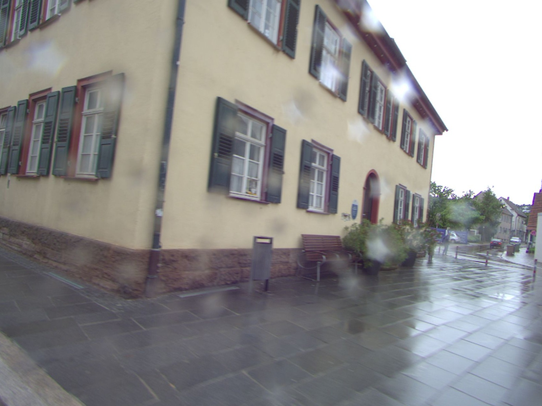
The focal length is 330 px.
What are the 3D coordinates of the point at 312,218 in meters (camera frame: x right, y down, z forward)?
(1.03, 0.38, 8.21)

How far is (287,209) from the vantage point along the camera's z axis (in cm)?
741

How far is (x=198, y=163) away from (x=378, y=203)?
8320 millimetres

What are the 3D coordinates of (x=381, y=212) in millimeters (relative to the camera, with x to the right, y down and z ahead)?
(4166, 333, 12261)

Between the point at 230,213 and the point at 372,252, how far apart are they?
4470 millimetres

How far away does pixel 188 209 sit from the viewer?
17.4 feet

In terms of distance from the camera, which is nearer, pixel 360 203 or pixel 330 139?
pixel 330 139

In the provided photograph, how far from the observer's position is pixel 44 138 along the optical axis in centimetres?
664

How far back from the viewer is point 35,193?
6.80 meters

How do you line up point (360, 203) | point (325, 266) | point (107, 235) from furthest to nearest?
point (360, 203) > point (325, 266) > point (107, 235)

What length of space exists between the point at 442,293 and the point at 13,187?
9681 millimetres

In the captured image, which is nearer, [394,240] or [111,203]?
[111,203]

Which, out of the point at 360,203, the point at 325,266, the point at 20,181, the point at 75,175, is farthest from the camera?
the point at 360,203

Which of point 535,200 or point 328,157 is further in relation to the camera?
point 535,200

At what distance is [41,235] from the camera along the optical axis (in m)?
6.19

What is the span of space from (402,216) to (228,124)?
11151 millimetres

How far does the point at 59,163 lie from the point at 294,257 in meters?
4.82

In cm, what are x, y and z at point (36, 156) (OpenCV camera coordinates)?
(-473, -91, 713)

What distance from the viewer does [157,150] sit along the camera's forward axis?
15.9 ft

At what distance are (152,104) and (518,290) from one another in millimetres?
10980

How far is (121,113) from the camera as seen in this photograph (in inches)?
203

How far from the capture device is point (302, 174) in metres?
7.71

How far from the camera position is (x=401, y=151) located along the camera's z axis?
13.6 metres
